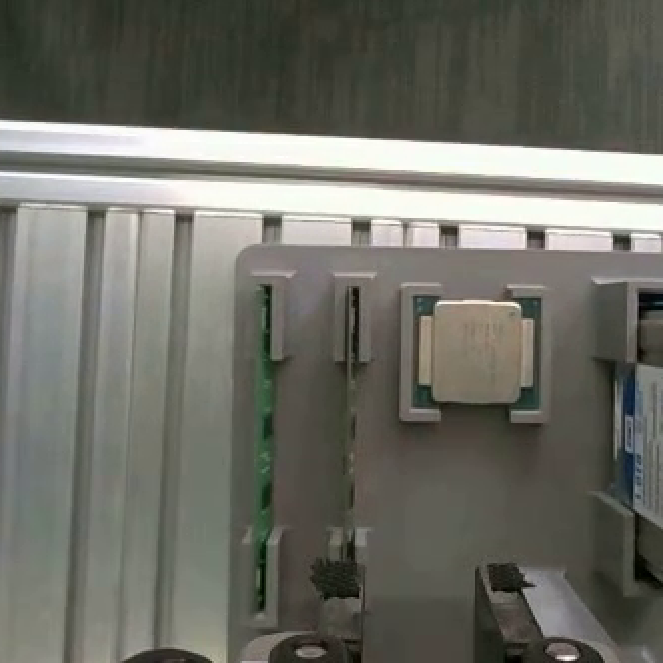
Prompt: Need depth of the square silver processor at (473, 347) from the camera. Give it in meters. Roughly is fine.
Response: around 0.34 meters

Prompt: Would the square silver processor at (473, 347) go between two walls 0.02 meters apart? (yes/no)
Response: no

